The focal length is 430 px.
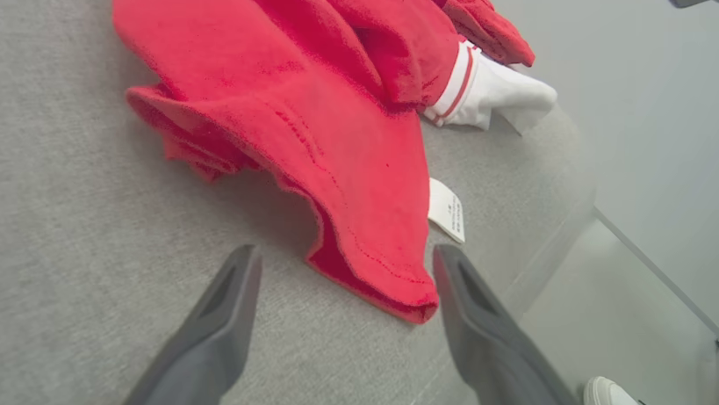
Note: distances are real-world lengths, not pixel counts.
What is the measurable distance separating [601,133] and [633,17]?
0.221 meters

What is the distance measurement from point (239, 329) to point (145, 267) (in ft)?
0.191

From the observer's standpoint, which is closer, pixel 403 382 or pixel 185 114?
pixel 185 114

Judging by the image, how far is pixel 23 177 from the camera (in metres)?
0.117

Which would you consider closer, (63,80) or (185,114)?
(185,114)

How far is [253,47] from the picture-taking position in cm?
13.8

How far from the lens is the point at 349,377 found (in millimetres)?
143

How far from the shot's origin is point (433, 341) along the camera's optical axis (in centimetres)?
17.4

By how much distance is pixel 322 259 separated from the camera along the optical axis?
159 mm

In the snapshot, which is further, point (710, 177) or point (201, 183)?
point (710, 177)

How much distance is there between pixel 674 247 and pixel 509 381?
1005mm

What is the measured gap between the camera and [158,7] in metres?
0.139

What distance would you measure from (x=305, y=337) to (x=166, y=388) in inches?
3.13

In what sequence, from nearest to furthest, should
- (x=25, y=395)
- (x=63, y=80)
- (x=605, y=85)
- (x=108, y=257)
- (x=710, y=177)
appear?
1. (x=25, y=395)
2. (x=108, y=257)
3. (x=63, y=80)
4. (x=710, y=177)
5. (x=605, y=85)

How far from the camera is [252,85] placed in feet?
0.430

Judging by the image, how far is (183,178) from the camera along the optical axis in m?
0.147

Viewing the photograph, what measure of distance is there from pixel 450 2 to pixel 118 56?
0.294m

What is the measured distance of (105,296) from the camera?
0.371 feet

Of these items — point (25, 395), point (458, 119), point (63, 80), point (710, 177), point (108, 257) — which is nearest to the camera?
point (25, 395)

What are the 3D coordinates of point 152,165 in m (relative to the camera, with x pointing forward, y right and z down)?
(0.143, -0.069, -0.012)

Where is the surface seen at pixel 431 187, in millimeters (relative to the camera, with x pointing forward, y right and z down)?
(225, 37, -7)

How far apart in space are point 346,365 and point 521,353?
0.285 ft

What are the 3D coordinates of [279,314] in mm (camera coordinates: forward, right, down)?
(141, -27, 38)
